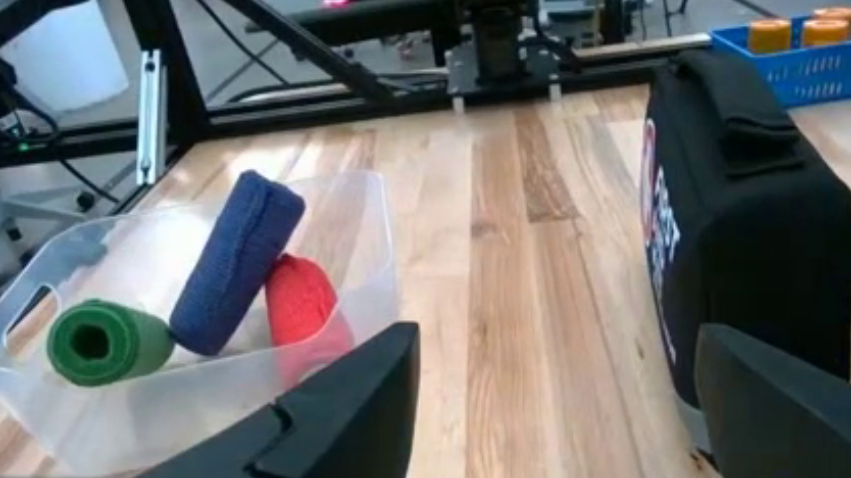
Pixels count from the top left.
Could you tell me the width of the blue roll located at 262,211? [meters] Roughly is fine.
about 0.04 m
Can you estimate how long the blue roll located at 262,211 is? [meters] Roughly is fine.
about 0.10 m
The red roll located at 303,313 and the green roll located at 109,342: which is further from the camera?
the red roll
